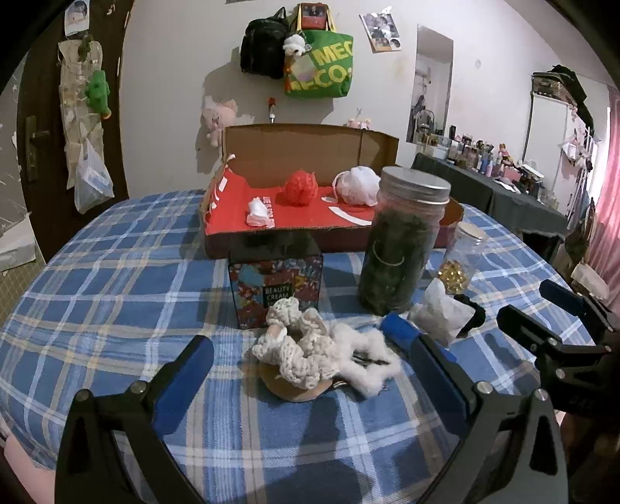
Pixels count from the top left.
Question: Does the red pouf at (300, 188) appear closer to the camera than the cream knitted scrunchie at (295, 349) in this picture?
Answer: No

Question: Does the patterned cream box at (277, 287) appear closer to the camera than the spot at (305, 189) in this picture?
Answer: Yes

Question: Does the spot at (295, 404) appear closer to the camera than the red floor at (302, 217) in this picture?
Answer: Yes

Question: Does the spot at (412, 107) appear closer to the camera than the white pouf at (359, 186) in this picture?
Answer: No

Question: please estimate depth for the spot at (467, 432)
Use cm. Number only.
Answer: 4.5

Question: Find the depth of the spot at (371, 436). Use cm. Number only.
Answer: 12.2

